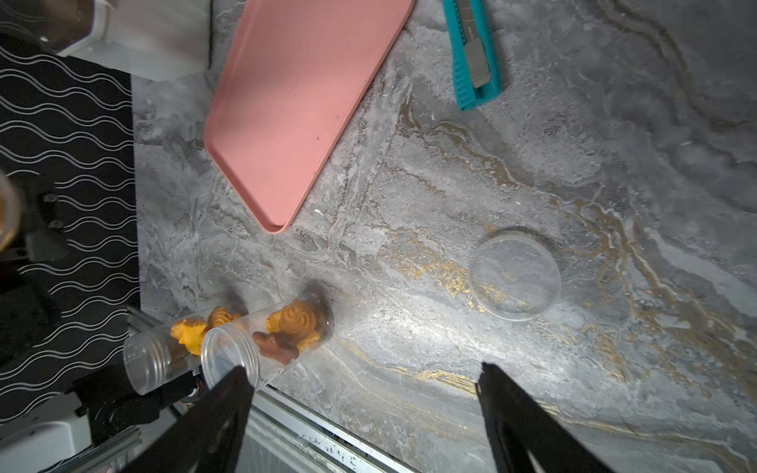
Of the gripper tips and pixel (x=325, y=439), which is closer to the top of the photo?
the gripper tips
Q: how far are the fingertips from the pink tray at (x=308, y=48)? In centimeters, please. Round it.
approx. 33 cm
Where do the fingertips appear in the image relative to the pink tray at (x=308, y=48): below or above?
below
